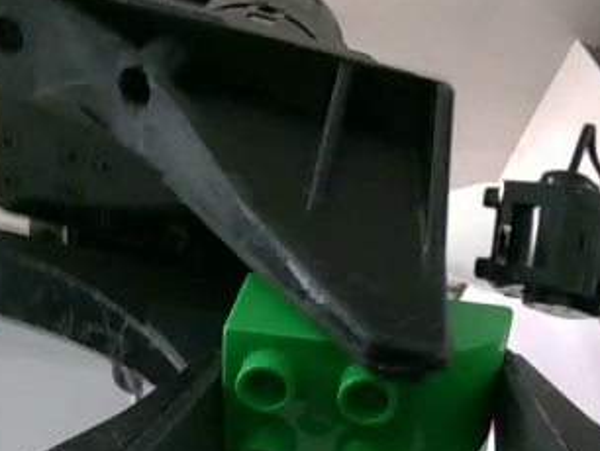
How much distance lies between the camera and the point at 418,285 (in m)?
0.121

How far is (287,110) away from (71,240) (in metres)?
0.071

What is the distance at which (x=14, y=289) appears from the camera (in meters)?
0.196

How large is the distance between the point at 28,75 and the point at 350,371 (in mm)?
96

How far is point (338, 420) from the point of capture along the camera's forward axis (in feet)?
0.409

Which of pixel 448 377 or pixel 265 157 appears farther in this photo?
pixel 265 157

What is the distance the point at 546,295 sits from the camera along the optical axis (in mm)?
465

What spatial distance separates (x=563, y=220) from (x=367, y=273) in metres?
0.371

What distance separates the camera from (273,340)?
0.122 meters

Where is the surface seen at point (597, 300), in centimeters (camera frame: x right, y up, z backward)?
(19.2, -4.9, -47.7)

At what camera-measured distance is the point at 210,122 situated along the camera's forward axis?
14.9cm

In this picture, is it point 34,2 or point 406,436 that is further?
point 34,2

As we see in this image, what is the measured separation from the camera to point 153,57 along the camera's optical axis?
155mm

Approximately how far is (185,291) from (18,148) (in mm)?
54

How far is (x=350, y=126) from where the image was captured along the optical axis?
0.537ft

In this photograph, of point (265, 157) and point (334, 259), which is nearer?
point (334, 259)

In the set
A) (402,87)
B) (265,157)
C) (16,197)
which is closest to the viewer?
(265,157)

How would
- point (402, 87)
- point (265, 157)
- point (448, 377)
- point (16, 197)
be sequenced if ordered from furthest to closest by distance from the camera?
point (16, 197) > point (402, 87) > point (265, 157) > point (448, 377)

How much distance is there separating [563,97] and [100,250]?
0.617 meters

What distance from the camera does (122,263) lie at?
189mm

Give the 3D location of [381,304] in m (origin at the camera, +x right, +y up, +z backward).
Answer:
(0.012, -0.012, -0.115)

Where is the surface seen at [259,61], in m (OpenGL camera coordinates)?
(-0.008, 0.034, -0.163)
